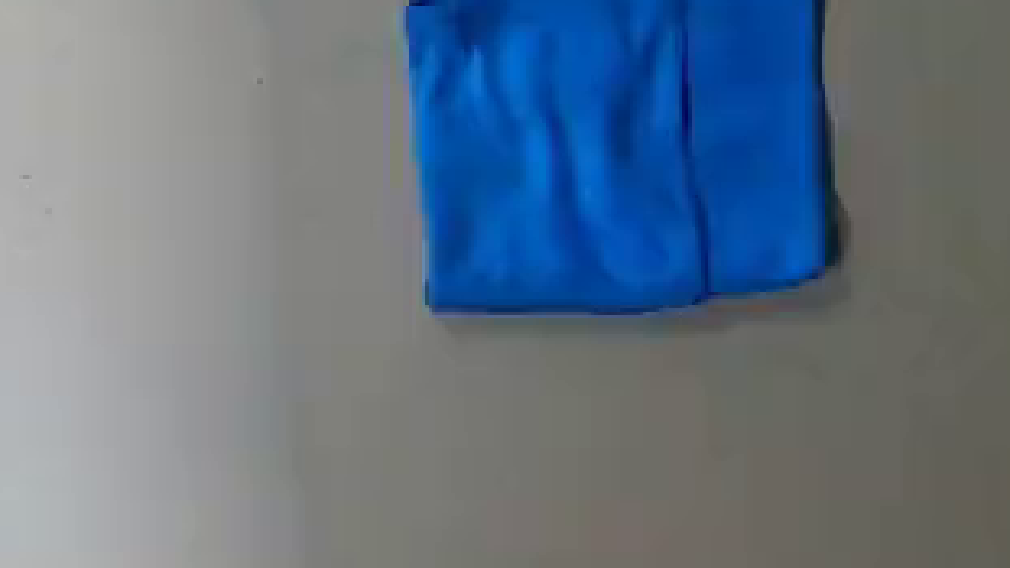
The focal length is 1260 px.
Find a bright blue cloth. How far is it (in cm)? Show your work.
Location: (615, 108)
Endpoints: (414, 94), (819, 63)
Size in pixels = √((819 - 414)² + (94 - 63)²) = 406 px
Real size ≈ 17.0 cm
Distance from the camera = focal length × real size / size in pixels = 1260 × 17.0 / 406 = 52.8 cm
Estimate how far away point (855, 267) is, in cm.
54.0
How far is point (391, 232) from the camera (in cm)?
55.8
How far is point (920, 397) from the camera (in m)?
0.547
